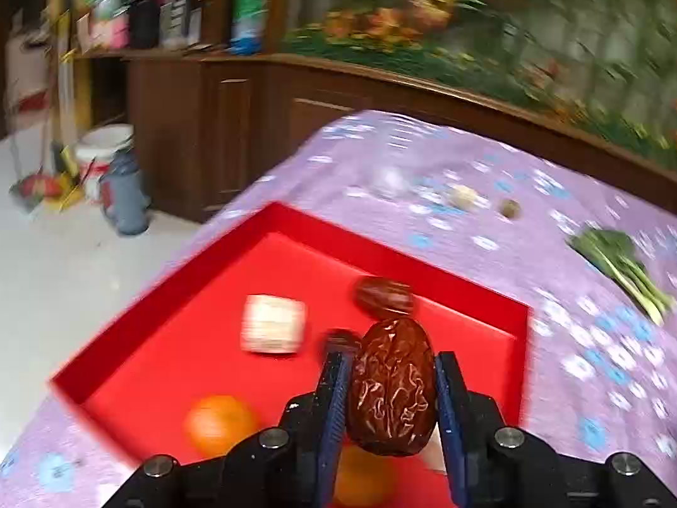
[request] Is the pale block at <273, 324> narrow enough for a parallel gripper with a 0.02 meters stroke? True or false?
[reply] False
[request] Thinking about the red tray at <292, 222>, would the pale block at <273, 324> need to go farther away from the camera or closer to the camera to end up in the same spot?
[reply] farther
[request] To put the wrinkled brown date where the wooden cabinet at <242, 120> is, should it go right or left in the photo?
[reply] left
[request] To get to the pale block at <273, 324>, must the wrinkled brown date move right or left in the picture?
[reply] left
